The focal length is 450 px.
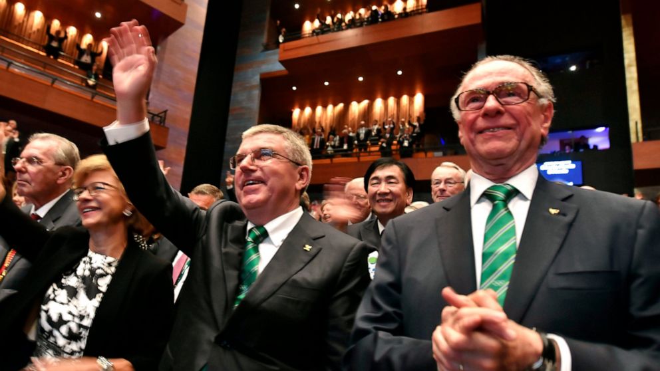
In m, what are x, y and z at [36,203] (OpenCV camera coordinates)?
(-1.67, 0.10, 2.54)

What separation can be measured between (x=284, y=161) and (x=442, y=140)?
11.8 meters

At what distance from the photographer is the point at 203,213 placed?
6.15 ft

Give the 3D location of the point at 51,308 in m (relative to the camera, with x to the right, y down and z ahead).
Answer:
(-1.03, 0.46, 1.65)

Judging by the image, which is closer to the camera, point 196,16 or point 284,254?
point 284,254

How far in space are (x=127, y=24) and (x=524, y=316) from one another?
1.57 m

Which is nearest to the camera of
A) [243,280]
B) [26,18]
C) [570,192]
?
[570,192]

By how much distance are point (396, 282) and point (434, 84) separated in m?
12.7

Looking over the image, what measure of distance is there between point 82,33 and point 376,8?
798 cm

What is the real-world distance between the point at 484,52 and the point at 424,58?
154 centimetres

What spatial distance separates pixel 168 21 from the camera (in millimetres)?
10695

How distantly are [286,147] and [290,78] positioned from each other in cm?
1248

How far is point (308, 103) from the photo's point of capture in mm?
15281

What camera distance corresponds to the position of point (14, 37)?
10719 millimetres

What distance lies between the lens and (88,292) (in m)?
1.70

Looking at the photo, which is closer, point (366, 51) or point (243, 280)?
point (243, 280)

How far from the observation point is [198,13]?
1251cm

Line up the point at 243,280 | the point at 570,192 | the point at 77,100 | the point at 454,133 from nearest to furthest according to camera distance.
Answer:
the point at 570,192 < the point at 243,280 < the point at 77,100 < the point at 454,133

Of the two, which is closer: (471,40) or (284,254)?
(284,254)

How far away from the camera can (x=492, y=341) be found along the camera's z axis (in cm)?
86

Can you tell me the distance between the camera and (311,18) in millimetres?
15227

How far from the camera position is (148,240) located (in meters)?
2.12

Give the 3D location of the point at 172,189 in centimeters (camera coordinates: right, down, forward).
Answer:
(-61, 1, 172)
